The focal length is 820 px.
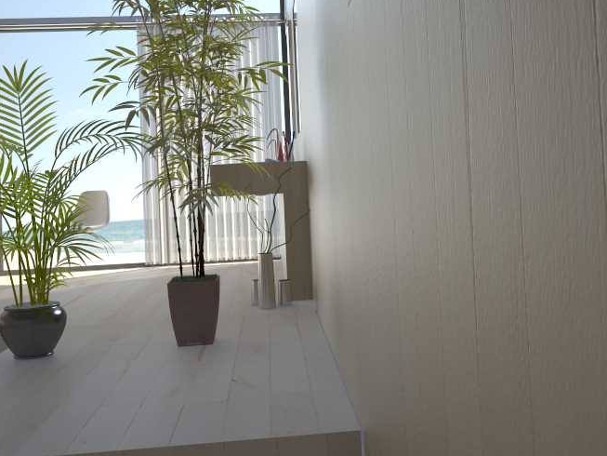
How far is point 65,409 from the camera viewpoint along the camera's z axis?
261cm

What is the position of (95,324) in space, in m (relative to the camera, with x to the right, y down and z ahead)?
(-1.02, 0.47, 4.23)

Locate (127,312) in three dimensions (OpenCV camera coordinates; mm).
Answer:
(-940, 446, 4582)

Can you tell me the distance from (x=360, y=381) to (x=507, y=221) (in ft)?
4.92

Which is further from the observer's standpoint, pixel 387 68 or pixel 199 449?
pixel 199 449

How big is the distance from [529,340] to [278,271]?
5584 millimetres

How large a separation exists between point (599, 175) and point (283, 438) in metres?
1.76

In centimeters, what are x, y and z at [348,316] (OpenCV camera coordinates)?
(13, 26, 245)

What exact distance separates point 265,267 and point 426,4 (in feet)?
11.1

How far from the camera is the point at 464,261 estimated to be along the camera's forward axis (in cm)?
93

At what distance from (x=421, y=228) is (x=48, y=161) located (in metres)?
16.7

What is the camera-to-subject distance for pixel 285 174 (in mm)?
4602

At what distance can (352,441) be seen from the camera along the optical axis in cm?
219

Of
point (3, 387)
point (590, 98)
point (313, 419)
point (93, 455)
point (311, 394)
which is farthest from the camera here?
point (3, 387)

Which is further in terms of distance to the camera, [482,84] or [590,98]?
[482,84]

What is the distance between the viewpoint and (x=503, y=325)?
786 mm

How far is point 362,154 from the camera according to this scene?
73.3 inches

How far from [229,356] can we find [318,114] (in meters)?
1.02

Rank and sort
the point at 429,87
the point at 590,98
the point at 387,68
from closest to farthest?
the point at 590,98 < the point at 429,87 < the point at 387,68

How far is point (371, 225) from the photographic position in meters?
1.78

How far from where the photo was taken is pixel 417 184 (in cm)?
119

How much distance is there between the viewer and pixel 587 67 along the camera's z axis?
0.53 meters

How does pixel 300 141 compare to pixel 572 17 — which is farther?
pixel 300 141
